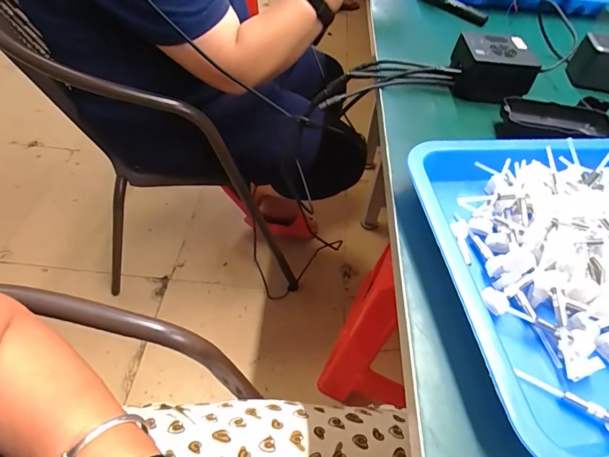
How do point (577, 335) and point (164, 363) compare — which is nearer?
point (577, 335)

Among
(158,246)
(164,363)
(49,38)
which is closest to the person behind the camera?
(49,38)

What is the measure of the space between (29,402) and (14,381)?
0.060ft

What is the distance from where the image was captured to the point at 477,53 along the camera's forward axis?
1.403ft

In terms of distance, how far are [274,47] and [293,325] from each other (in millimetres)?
702

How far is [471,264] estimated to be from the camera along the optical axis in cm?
29.2

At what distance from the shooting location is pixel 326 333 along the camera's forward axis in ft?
3.442

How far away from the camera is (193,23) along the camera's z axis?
0.580 m

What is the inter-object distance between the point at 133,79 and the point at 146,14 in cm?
26.8

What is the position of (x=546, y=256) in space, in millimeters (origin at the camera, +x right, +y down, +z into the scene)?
(169, 19, 274)

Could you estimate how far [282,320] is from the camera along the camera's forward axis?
1.071 meters

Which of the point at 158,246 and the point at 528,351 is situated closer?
the point at 528,351

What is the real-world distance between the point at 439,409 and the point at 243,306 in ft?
2.976

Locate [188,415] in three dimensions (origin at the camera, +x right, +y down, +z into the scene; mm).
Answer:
(-128, 205, 432)

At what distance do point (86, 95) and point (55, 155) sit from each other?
1.003 metres

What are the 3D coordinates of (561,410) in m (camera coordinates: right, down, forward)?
(0.153, 0.109, 0.233)

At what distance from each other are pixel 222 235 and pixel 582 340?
1.254 metres

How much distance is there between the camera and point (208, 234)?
141.4 centimetres

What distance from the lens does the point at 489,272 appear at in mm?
288

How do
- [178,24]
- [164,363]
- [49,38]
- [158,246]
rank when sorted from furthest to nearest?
[158,246], [164,363], [49,38], [178,24]

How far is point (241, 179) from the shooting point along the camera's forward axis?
845mm

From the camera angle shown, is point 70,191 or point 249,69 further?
point 70,191

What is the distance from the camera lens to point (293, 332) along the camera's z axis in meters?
1.050
